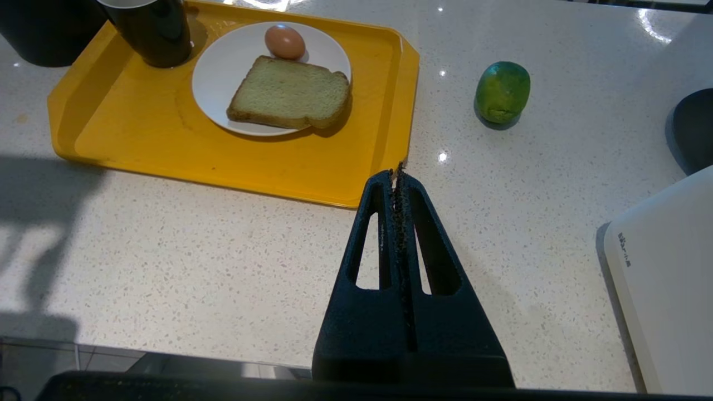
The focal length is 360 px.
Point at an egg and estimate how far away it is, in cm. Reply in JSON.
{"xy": [283, 39], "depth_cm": 46.2}
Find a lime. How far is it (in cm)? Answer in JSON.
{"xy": [503, 84], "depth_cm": 41.6}
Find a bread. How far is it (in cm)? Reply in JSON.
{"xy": [291, 95], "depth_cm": 43.0}
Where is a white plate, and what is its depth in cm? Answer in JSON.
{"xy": [224, 64], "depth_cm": 47.4}
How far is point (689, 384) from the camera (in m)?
0.27
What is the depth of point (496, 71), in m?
0.43
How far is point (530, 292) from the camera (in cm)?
36.4
